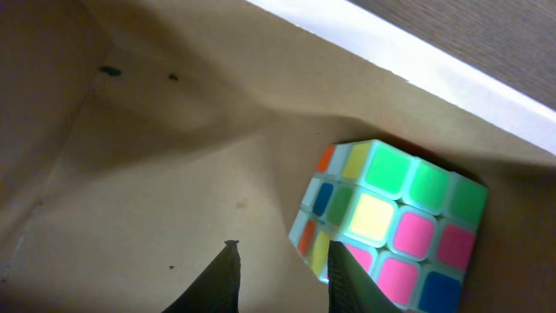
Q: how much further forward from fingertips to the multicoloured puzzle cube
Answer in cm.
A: 1.7
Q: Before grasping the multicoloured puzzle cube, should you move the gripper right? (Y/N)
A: Y
